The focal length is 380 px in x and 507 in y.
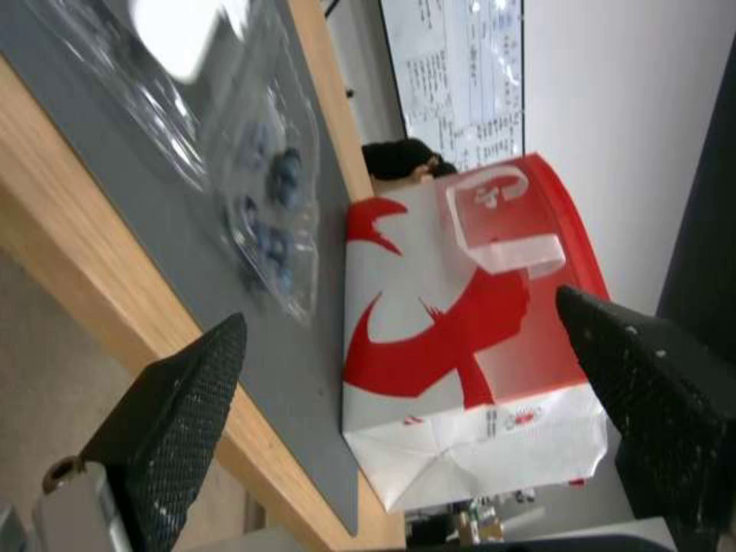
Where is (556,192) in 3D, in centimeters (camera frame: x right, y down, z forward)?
(22.2, -7.5, 43.6)

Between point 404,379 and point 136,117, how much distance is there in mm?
296

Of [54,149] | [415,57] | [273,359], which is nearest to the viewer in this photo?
[54,149]

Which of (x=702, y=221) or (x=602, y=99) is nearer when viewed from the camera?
(x=602, y=99)

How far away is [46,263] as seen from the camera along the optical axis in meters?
0.133

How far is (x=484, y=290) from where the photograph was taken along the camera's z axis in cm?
40.7

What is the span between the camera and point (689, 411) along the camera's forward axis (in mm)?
71

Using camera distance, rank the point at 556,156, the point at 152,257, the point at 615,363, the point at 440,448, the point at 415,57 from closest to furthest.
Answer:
the point at 615,363 < the point at 152,257 < the point at 440,448 < the point at 415,57 < the point at 556,156

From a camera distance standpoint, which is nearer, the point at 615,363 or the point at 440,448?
the point at 615,363

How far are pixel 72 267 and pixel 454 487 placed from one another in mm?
433

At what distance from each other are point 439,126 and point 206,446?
289.7cm

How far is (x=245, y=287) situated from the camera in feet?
0.825

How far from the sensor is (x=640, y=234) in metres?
3.466

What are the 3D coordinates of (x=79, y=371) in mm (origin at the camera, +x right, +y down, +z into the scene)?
(-740, 180, 946)

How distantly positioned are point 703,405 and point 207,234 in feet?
0.727

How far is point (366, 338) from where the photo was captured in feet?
1.428

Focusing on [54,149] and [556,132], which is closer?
[54,149]

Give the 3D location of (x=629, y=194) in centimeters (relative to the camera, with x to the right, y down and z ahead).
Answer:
(228.1, -54.6, 321.1)

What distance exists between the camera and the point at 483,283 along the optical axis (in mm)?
411

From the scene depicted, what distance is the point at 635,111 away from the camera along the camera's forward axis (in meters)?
2.809

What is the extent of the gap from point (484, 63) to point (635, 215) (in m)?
1.935

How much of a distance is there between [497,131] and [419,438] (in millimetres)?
2770

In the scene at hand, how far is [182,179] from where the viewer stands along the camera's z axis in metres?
0.207
